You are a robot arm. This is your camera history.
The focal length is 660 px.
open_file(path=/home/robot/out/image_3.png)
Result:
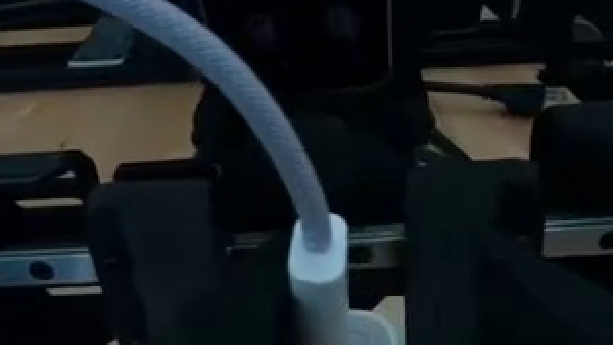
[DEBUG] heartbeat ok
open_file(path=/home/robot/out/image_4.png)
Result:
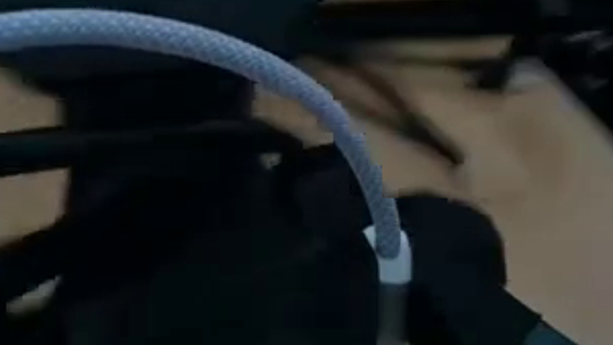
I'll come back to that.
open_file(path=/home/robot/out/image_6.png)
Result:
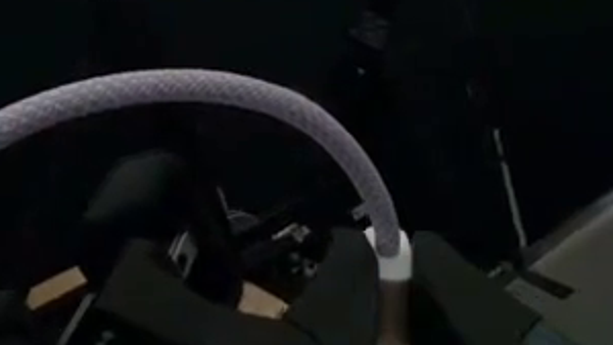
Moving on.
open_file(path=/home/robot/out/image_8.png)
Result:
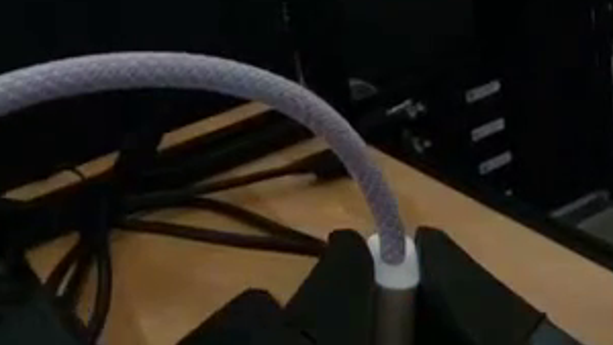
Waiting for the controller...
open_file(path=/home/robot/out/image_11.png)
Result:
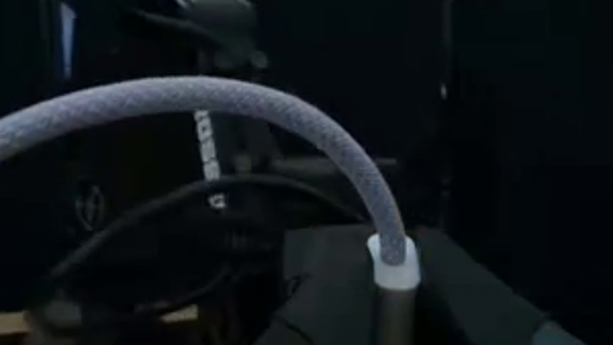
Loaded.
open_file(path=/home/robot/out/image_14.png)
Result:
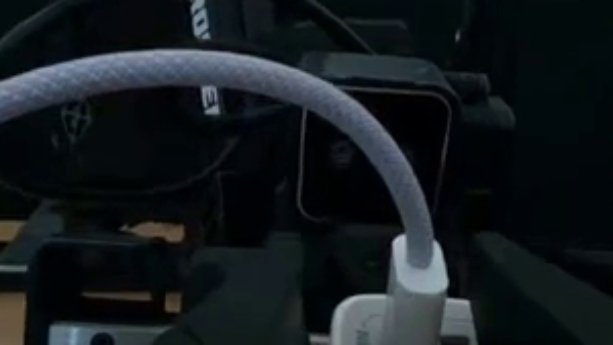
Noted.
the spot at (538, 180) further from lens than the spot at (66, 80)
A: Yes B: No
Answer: A
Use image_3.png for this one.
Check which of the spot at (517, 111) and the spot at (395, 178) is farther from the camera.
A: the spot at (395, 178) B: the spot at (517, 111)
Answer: B
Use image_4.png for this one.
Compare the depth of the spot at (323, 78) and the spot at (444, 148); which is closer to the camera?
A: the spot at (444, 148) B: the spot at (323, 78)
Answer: A
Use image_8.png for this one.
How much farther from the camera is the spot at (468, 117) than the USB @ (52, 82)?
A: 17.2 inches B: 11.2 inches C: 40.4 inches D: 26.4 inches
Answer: D
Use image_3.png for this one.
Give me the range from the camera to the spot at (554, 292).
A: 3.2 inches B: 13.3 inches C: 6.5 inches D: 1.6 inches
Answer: A
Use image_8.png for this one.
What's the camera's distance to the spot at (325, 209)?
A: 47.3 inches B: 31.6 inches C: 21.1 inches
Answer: C
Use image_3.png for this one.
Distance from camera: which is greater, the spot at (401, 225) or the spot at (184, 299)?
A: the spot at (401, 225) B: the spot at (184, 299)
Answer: A
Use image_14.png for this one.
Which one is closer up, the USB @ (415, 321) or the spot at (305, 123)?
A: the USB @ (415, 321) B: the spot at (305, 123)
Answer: A
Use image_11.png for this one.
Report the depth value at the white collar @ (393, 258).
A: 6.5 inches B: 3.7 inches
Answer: B
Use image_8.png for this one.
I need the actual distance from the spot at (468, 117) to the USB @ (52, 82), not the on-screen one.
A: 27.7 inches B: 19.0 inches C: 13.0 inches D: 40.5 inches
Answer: A
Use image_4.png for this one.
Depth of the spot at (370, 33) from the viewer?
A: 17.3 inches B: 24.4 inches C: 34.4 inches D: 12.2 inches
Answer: B
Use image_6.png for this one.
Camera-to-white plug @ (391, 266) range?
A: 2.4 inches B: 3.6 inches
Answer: B
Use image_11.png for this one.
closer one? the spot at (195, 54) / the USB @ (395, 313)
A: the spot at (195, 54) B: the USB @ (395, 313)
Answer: B
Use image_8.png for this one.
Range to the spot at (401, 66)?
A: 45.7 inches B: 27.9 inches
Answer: B
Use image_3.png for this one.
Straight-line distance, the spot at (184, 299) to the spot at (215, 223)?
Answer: 0.7 inches.
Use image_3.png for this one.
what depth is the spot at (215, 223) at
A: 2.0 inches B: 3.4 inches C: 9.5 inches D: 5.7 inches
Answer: D
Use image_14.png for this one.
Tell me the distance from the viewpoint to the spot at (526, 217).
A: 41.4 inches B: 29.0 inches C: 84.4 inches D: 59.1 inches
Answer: B
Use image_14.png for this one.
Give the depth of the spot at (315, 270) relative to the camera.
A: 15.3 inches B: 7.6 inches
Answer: B
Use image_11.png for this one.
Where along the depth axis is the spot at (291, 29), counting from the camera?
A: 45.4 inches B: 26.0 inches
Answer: A
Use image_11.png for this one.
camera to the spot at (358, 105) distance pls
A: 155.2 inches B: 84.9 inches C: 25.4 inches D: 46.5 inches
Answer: D
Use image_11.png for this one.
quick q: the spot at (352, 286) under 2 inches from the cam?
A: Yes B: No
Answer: B
